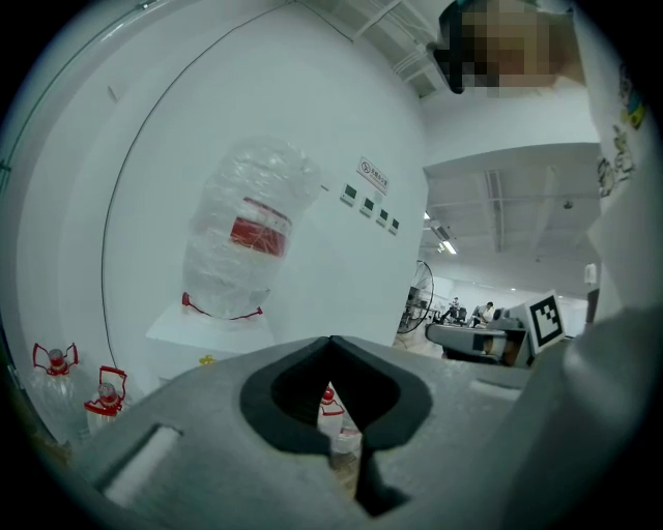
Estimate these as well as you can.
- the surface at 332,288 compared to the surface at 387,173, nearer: the surface at 332,288
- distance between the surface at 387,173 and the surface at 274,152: 83 cm
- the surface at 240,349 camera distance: 29 cm
